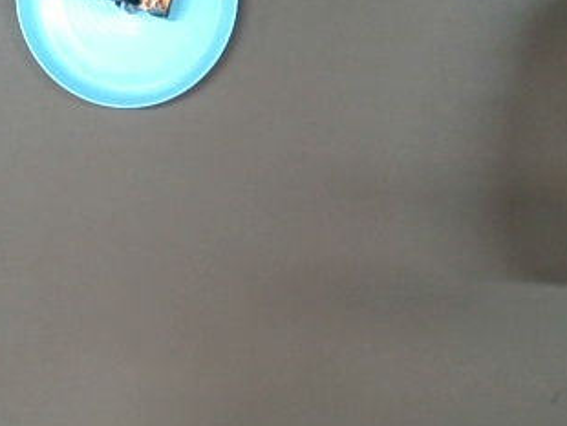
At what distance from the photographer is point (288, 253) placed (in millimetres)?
641

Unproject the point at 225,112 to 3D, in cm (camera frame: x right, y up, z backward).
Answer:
(-5.1, 8.7, -61.4)

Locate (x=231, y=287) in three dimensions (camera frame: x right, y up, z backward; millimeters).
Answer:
(-48, -68, -642)

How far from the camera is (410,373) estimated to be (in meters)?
0.671

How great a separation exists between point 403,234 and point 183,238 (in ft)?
0.638

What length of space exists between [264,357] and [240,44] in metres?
0.282

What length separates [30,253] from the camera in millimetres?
621

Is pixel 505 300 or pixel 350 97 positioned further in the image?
pixel 505 300

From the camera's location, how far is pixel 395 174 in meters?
0.636

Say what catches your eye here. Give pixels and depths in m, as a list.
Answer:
- blue plate (127,61): 0.593 m

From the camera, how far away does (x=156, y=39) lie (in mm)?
591

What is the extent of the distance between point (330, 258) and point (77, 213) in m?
0.229

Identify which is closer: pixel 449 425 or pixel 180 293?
pixel 180 293

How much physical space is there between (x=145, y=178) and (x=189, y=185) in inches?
1.55

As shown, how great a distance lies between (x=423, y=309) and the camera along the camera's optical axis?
66.1 cm

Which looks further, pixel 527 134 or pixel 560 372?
pixel 560 372

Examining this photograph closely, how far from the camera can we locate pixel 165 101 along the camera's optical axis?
0.608m

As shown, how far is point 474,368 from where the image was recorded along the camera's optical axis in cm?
67.5
